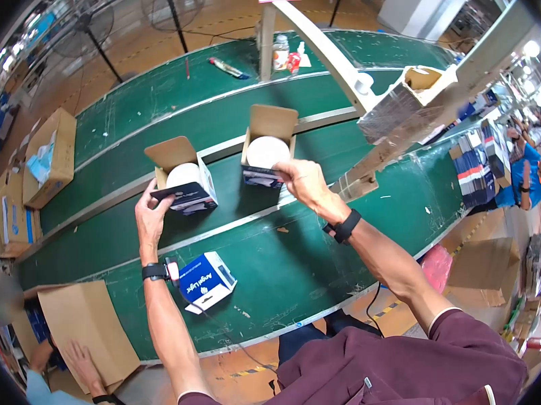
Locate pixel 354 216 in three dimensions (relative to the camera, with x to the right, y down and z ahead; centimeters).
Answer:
(15.9, 2.8, 37.1)

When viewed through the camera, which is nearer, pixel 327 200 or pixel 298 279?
pixel 327 200

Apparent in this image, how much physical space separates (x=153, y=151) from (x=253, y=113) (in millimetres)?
260

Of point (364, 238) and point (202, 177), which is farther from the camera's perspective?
point (202, 177)

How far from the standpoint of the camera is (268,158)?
1.928ft

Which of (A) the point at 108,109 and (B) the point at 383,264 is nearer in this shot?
(B) the point at 383,264

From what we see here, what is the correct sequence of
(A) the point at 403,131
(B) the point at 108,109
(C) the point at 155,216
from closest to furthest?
1. (A) the point at 403,131
2. (C) the point at 155,216
3. (B) the point at 108,109

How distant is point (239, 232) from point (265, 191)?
15.8 centimetres

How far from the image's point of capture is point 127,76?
151.2 centimetres

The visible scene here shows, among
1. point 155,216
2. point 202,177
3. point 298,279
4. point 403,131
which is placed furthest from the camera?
point 298,279

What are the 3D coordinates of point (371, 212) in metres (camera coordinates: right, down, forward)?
(0.372, 0.037, 0.704)

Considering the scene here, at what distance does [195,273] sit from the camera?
0.493 metres

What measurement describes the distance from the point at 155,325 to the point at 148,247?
6.38 inches

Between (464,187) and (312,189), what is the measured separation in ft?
3.243

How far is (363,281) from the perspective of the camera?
647 mm

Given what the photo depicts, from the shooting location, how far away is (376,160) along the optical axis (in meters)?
0.327

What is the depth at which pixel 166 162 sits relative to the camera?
0.470 m

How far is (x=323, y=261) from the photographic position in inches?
25.88

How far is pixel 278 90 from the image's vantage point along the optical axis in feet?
2.535

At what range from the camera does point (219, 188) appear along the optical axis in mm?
686

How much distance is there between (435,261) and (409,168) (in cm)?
65.7

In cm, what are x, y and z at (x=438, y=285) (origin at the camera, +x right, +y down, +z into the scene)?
(102.4, 51.4, 88.3)

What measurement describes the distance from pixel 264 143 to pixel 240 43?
711mm
